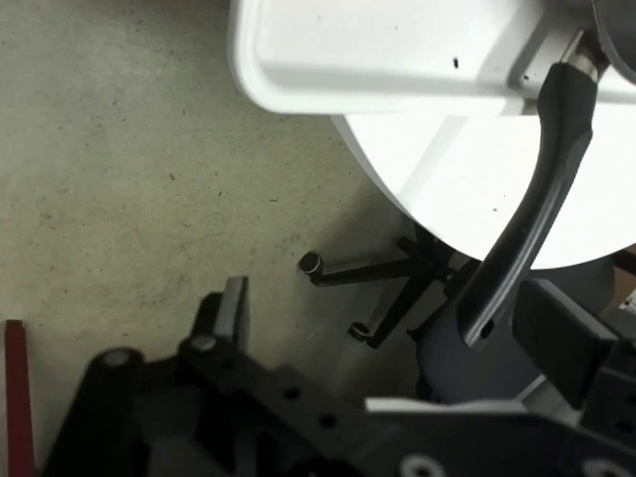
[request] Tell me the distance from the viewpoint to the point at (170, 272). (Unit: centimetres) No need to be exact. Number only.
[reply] 113
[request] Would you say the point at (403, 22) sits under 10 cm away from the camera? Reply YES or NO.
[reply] NO
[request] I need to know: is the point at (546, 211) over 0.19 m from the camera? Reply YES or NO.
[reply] YES
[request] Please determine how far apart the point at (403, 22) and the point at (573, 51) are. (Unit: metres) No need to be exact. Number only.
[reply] 0.14
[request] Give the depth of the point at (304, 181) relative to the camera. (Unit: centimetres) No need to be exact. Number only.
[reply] 120
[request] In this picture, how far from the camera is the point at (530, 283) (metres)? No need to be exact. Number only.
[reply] 0.15
